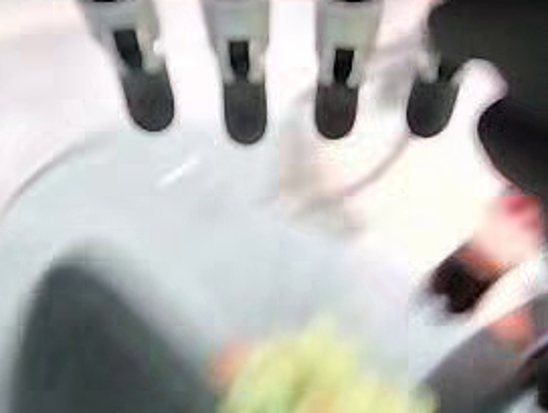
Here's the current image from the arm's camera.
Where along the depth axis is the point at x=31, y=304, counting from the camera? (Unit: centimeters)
41.3 centimeters.
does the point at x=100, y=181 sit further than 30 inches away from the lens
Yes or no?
No.
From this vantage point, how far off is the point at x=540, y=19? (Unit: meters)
0.054 meters.
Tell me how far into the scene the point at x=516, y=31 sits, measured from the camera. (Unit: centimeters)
5.7 centimeters.
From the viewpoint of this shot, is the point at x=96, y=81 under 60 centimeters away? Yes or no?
No.
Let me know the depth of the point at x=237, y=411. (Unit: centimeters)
38.4 centimeters.
